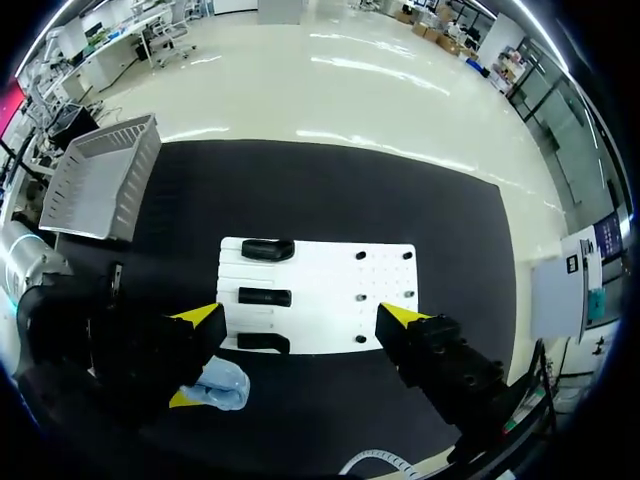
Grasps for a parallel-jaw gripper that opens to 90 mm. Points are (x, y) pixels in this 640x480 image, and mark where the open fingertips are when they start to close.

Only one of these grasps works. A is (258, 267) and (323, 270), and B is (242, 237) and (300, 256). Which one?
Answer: B

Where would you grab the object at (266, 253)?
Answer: [[268, 269], [270, 236]]

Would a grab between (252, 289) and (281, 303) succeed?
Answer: No

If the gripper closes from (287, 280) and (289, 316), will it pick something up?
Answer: Yes

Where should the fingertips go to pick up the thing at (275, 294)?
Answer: [[265, 312], [267, 281]]

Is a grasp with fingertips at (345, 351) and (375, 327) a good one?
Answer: Yes

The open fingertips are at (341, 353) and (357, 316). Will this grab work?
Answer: No

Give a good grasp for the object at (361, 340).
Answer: [[355, 349], [365, 328]]

